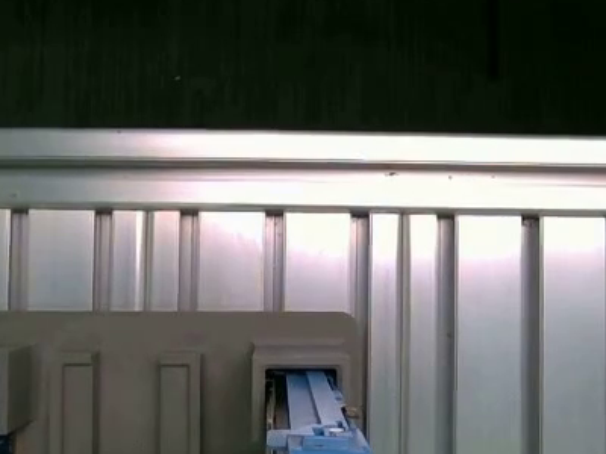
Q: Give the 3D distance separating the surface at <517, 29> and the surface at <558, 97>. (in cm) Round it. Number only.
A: 14
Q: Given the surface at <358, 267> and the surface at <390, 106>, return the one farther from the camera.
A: surface at <390, 106>
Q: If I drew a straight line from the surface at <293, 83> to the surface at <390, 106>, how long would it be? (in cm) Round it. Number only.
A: 18
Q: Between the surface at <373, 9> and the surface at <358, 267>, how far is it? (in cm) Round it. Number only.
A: 93
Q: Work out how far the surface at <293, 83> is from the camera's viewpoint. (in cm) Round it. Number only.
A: 109
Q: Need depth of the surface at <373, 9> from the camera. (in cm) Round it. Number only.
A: 111
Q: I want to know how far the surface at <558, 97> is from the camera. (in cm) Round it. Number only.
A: 111
